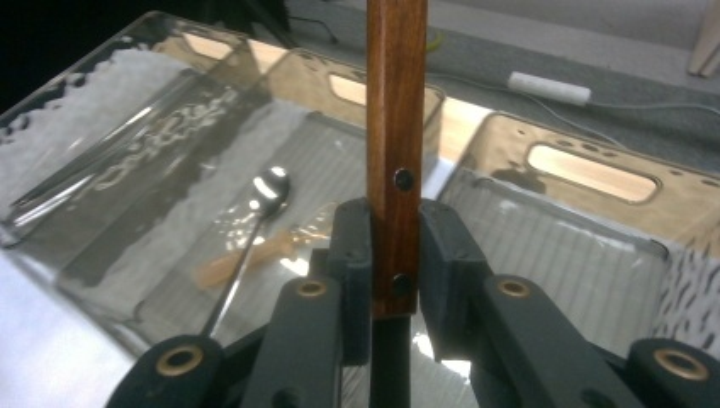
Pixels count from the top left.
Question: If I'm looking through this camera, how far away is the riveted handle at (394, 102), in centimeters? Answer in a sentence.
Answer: In this image, the depth of the riveted handle at (394, 102) is roughly 8.3 centimeters.

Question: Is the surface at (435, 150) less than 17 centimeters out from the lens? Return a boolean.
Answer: False

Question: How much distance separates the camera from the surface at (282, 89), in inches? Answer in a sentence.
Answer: The surface at (282, 89) lies at roughly 13.8 inches from the camera.

